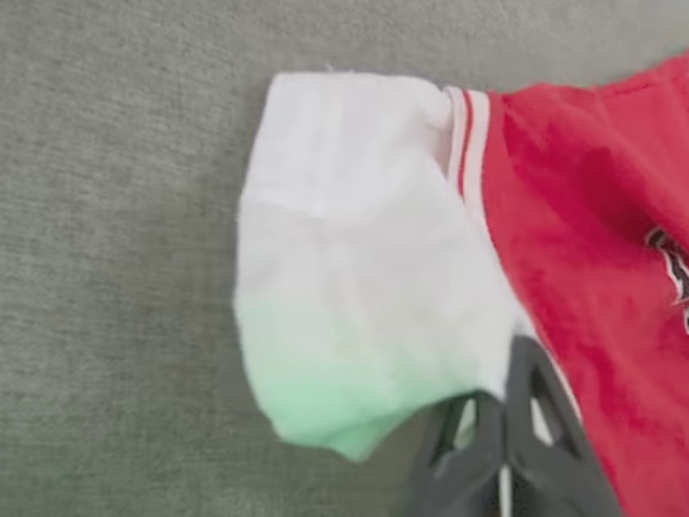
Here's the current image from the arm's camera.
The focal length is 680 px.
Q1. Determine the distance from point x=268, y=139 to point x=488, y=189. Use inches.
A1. about 2.6 in

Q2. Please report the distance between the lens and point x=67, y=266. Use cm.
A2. about 15.5 cm

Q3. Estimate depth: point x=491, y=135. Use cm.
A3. about 20.9 cm

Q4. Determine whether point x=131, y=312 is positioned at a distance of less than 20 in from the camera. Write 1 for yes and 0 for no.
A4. 1

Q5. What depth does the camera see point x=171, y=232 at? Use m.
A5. about 0.167 m

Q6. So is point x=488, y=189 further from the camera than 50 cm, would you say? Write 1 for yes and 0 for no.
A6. 0

